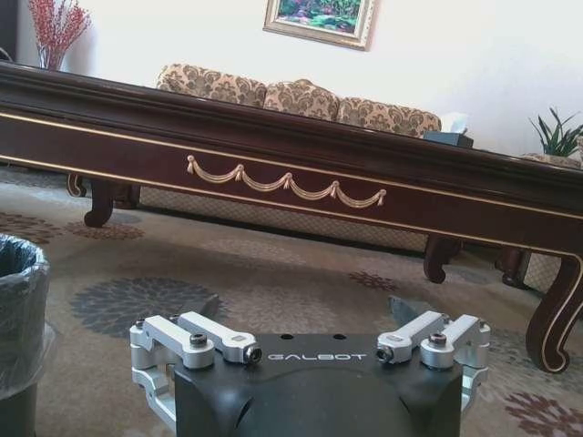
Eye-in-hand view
(1) How much further from the lens than the spot at 141,164 is the spot at 172,15 (m)? Tell me briefly.
Solution: Close to 1.85m.
(2) Is the distance from the camera to the spot at 524,274 smaller than the distance from the camera to the spot at 478,79? Yes or no?
Solution: Yes
(3) What distance separates the spot at 496,55 from the camera (m)? Tell me briefly.
Solution: Estimated at 2.75m.
(4) I need to know: is the spot at 239,32 nearer the camera than the spot at 396,188 is? Yes or no?
Solution: No
(5) How far apart, point to point, are the spot at 239,32 and the spot at 396,188 (m)? Tell me briefly.
Solution: The distance is about 2.39m.
